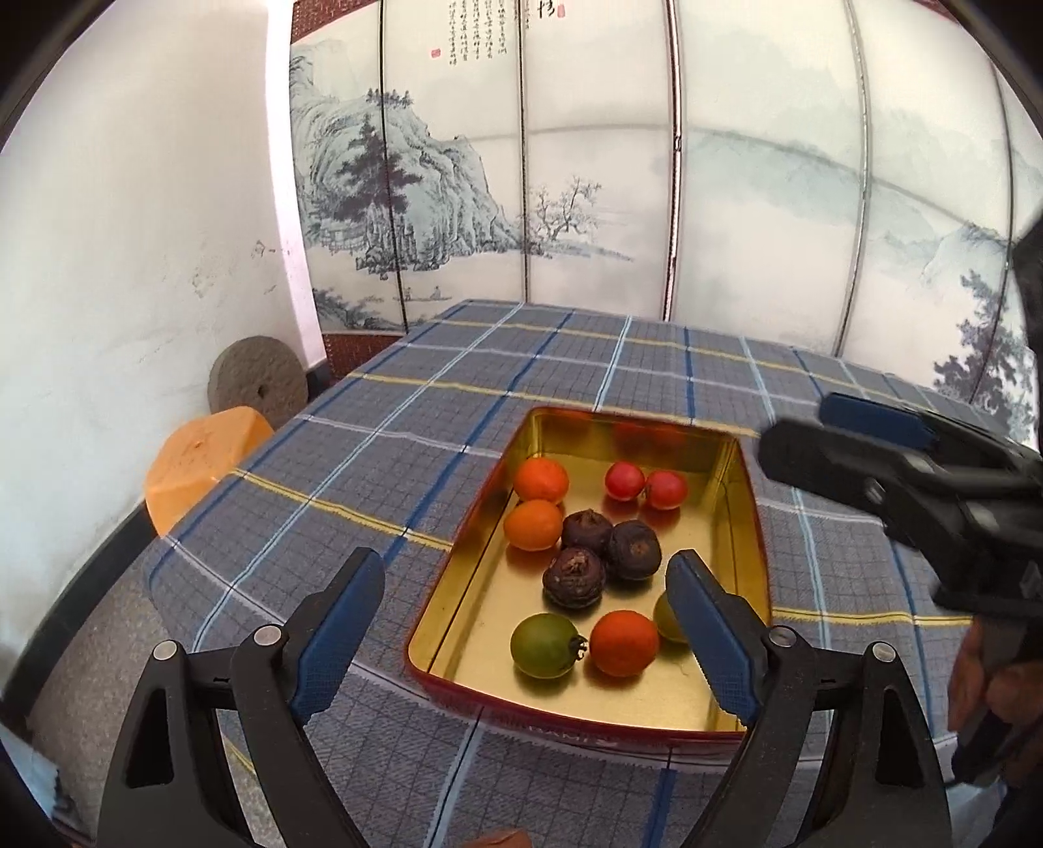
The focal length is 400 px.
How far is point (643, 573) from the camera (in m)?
0.230
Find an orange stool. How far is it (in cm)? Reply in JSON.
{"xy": [201, 451], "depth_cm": 65.3}
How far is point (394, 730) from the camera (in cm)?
16.7
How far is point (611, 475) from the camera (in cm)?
29.8
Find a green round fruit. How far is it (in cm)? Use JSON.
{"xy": [548, 643], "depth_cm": 18.2}
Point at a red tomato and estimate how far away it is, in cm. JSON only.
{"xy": [624, 481], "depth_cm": 29.3}
